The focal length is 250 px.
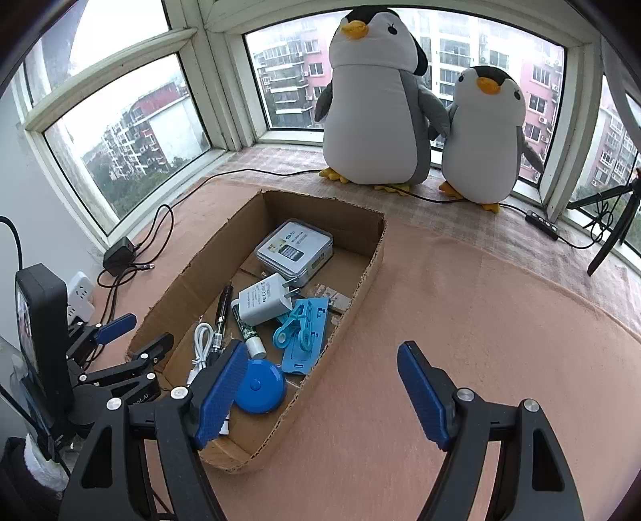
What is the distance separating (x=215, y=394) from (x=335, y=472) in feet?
0.519

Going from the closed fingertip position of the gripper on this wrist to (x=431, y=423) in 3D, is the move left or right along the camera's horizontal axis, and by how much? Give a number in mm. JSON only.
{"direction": "right", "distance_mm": 36}

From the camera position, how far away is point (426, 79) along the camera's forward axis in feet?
0.837

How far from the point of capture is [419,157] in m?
0.313

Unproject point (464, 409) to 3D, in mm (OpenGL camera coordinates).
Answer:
(46, -42, -62)

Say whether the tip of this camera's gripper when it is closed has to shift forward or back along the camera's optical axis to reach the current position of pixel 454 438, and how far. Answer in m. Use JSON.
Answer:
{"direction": "back", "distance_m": 0.075}

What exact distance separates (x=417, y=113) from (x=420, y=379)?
0.339 meters

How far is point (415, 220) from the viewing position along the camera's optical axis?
321 millimetres

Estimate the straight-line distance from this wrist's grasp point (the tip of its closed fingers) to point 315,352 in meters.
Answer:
0.091

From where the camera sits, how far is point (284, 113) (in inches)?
20.16

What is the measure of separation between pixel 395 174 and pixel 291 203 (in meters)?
0.167

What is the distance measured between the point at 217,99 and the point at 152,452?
68.3 centimetres

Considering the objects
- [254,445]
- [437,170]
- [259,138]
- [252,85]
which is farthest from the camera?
[259,138]

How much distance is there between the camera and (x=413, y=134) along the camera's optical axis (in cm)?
28.7

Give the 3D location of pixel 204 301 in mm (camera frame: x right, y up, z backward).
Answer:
(-138, -27, -268)

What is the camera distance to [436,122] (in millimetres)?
266

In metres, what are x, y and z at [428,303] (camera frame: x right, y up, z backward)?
(0.112, -0.027, -0.242)

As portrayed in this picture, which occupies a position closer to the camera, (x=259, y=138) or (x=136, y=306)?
(x=136, y=306)

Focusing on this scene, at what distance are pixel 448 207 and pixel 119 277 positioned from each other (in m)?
0.571

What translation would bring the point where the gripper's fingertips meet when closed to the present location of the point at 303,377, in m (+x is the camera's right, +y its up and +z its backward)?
(-0.018, -0.053, -0.082)

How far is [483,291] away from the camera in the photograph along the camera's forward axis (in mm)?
239

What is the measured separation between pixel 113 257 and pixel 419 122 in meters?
0.555

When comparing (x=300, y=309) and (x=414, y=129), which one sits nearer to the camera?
(x=300, y=309)

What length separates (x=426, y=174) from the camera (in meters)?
0.339

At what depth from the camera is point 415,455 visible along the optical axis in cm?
15.9

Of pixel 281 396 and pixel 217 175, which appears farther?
pixel 217 175

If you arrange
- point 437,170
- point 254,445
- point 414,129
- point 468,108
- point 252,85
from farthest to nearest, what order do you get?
1. point 252,85
2. point 437,170
3. point 414,129
4. point 468,108
5. point 254,445
